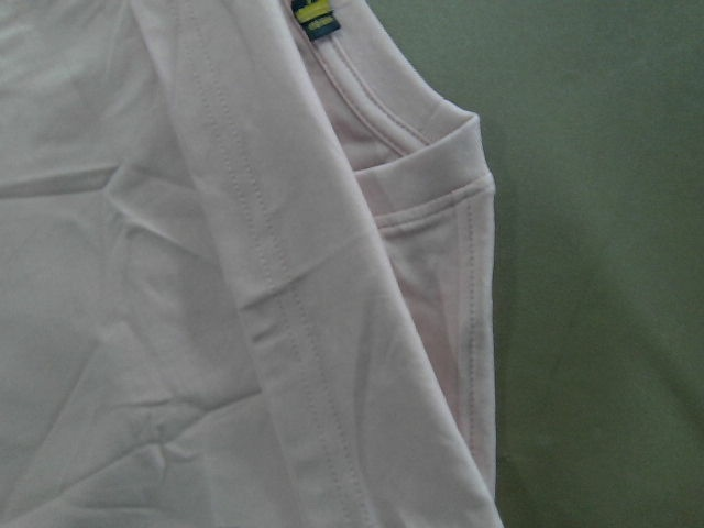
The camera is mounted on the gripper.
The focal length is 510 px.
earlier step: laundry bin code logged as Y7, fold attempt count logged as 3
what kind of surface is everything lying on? a plain green surface
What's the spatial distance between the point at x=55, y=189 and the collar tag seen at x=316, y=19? 109 mm.
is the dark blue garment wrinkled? the garment is wrinkled, but it's pale pink rather than dark blue.
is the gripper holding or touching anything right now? no gripper is visible in the photo, so nothing can be seen being held or touched.
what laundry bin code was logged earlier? the laundry bin code was logged as Y7.
